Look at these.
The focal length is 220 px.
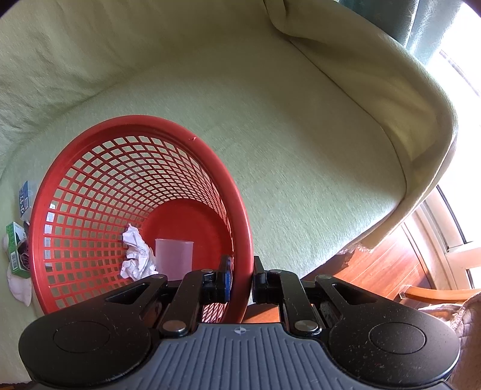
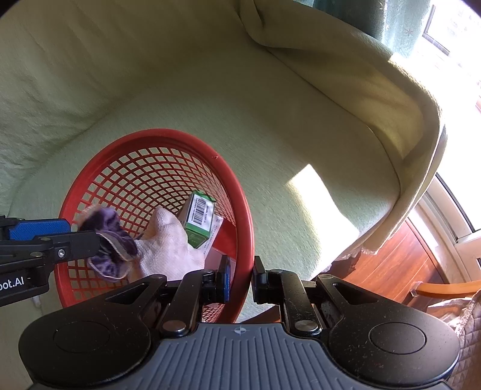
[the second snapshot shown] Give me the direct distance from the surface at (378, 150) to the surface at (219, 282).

0.428m.

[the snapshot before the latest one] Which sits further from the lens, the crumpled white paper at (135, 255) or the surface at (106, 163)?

The crumpled white paper at (135, 255).

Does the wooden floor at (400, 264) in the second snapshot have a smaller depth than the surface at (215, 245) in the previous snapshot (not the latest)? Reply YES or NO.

NO.

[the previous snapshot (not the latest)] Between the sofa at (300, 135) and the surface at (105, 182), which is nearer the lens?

The surface at (105, 182).

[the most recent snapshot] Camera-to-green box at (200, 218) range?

0.218m.

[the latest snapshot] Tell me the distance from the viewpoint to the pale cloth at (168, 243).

0.175m.

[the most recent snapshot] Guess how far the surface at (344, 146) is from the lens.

0.383m.

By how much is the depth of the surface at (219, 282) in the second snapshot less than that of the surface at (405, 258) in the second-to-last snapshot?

0.590m.

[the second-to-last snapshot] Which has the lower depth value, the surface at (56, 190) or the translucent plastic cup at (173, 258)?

The surface at (56, 190).

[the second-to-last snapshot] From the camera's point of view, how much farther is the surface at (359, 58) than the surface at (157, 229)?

0.059m.

